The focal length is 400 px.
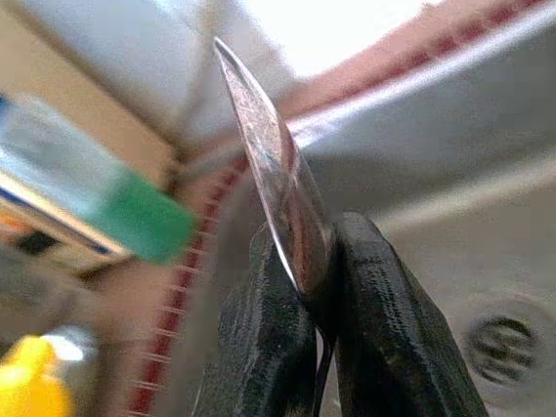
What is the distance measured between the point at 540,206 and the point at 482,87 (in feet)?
0.408

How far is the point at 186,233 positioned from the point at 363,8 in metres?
0.251

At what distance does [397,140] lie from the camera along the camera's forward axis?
32.3 cm

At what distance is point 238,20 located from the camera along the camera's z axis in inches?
14.16

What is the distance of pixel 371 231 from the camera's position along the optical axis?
7.8 centimetres

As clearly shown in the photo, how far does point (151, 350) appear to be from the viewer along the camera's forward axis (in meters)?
0.294

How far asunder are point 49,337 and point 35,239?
0.105 metres

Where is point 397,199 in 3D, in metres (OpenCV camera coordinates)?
(0.115, -0.009, 0.378)

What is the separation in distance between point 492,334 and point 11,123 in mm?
383

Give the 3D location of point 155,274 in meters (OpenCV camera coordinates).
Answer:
(-0.110, 0.060, 0.355)

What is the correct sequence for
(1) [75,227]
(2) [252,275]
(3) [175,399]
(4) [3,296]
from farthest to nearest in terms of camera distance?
1. (4) [3,296]
2. (1) [75,227]
3. (3) [175,399]
4. (2) [252,275]

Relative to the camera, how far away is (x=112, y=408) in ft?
0.909

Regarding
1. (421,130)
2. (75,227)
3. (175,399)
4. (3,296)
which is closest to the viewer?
(175,399)

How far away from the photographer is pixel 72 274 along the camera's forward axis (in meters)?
0.408

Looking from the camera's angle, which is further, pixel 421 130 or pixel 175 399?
pixel 421 130

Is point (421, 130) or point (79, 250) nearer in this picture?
point (421, 130)

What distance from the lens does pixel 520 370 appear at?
0.278 meters

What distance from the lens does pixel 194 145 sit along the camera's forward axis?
477 mm

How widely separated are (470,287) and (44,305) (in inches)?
16.04

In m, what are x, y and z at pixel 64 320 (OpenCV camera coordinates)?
(-0.209, 0.110, 0.386)

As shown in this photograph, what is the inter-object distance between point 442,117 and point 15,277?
16.56 inches

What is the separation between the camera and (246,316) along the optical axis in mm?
61

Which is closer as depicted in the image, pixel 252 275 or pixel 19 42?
pixel 252 275
